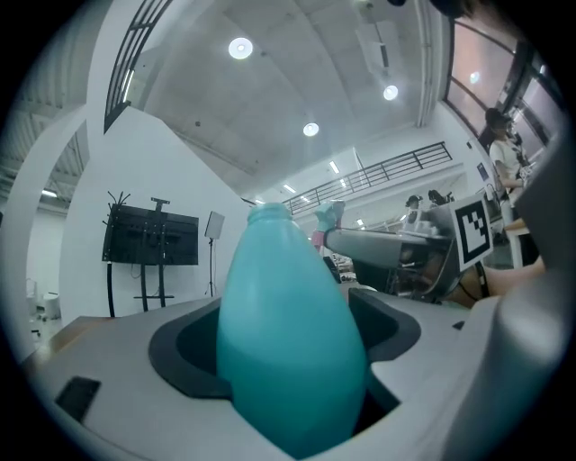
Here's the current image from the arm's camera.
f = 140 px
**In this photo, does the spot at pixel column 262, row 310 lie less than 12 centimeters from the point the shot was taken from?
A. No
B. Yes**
B. Yes

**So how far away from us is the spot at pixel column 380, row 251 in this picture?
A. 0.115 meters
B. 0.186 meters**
A. 0.115 meters

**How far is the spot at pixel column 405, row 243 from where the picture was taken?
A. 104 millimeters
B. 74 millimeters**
A. 104 millimeters

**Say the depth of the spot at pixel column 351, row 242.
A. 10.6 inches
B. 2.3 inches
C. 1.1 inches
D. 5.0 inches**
D. 5.0 inches

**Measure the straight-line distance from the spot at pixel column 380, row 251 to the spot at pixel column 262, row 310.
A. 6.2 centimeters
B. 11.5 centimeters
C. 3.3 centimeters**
B. 11.5 centimeters

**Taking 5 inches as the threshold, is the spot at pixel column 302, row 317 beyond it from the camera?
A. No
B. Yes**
A. No

